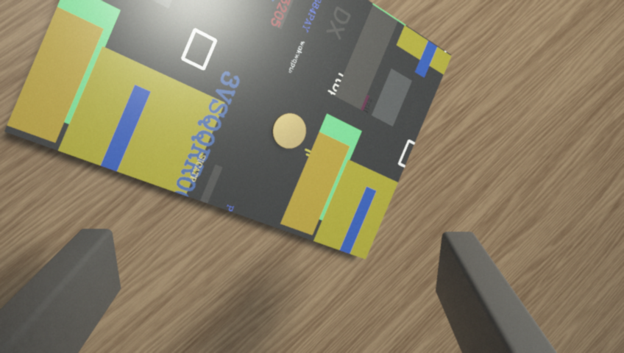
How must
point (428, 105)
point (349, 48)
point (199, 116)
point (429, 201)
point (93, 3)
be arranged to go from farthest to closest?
point (429, 201) > point (428, 105) > point (349, 48) > point (199, 116) > point (93, 3)

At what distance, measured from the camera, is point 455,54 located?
0.967 feet

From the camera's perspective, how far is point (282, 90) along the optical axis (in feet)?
0.79

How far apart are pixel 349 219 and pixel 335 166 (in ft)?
0.11

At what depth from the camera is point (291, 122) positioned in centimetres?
24.3

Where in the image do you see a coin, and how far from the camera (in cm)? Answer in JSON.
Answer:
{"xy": [288, 130], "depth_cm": 24.3}

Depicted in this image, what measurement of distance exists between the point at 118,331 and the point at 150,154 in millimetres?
95

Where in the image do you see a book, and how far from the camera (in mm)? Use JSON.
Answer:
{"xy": [226, 96], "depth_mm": 229}

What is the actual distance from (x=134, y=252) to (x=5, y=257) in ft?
0.18

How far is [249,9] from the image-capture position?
22.7cm

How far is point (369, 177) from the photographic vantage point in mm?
270

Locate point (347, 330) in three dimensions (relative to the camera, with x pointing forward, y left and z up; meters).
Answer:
(0.297, -0.023, -0.097)

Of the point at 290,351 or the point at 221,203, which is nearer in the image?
the point at 221,203

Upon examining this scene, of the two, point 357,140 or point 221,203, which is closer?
point 221,203

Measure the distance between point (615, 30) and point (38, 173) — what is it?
38.9cm

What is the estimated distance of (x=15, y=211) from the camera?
0.700 feet

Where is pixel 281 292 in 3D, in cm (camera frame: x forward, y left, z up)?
(27.4, 1.8, -6.7)

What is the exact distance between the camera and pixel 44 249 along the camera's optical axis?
8.69 inches

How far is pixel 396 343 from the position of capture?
315 millimetres
